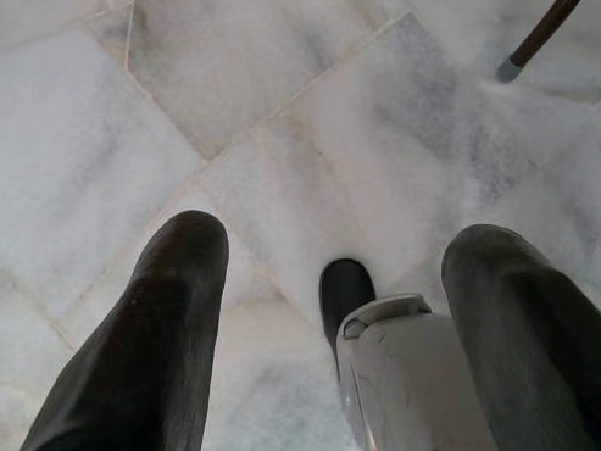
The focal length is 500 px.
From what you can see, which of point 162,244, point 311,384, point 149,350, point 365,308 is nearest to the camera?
point 149,350

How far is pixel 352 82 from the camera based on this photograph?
2.114 ft

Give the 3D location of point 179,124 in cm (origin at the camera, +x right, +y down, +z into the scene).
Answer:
(-15.8, -13.1, 64.7)

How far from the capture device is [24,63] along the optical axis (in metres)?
0.657

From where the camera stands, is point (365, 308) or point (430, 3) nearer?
point (365, 308)

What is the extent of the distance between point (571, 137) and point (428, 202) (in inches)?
8.10

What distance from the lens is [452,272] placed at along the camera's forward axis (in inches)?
3.96

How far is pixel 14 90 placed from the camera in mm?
657

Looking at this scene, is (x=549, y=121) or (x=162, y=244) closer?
(x=162, y=244)

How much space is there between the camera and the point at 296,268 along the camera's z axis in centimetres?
63.6

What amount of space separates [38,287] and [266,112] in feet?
1.223

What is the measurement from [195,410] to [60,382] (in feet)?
0.072

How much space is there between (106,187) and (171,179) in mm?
86

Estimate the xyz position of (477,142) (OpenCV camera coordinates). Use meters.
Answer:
(0.227, -0.108, 0.639)

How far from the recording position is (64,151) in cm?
65.2

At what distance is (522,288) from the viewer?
7.5cm

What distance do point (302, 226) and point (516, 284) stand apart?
562 mm

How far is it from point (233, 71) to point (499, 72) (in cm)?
34.7

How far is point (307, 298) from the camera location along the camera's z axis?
0.633 m

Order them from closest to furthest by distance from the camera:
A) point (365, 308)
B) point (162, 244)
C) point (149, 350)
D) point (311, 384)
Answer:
1. point (149, 350)
2. point (162, 244)
3. point (365, 308)
4. point (311, 384)

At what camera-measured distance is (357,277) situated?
617mm

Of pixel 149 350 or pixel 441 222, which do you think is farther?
pixel 441 222

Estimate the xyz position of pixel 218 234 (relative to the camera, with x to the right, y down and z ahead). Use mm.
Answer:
(-17, 2, 103)
